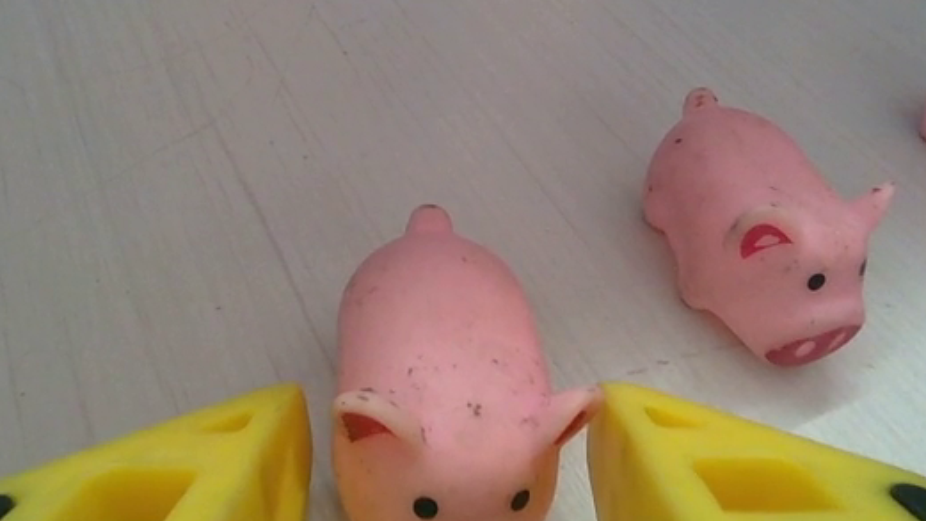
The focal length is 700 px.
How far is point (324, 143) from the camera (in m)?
0.14
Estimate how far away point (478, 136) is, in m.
0.15
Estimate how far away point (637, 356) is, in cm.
12.0
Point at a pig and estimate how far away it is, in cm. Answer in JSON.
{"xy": [450, 427], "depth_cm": 7.8}
